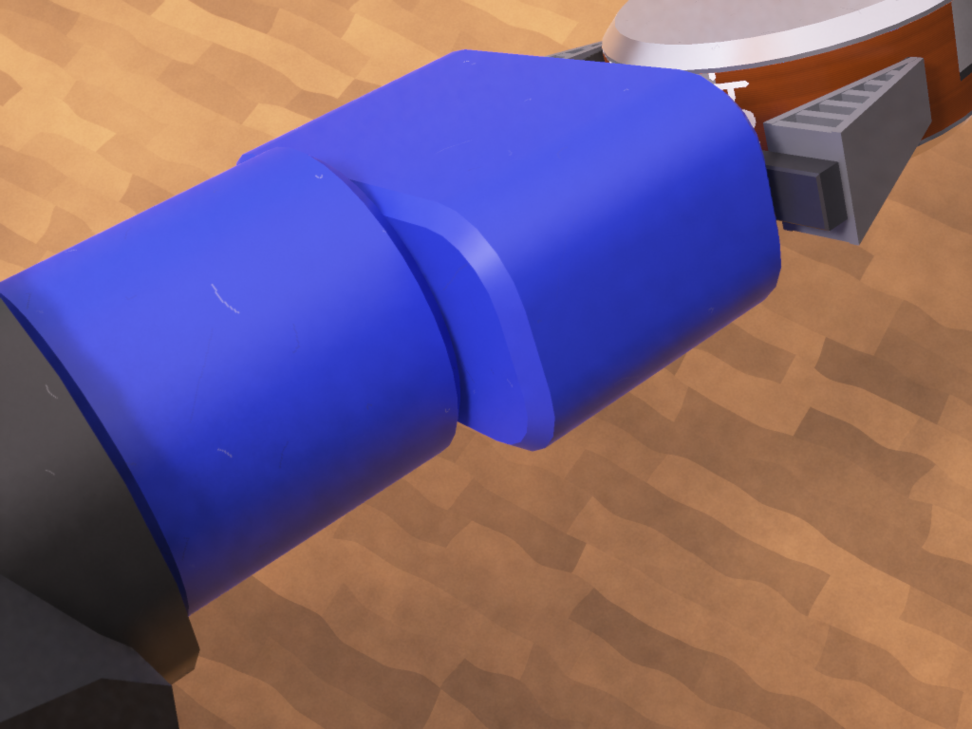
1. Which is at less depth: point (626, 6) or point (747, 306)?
point (747, 306)
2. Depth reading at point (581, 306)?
approximately 218 mm
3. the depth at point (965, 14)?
approximately 273 mm
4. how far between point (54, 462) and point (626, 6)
approximately 187 mm
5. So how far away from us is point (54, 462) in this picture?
approximately 188 mm
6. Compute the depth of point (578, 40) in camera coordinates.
approximately 495 mm
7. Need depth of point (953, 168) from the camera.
approximately 467 mm
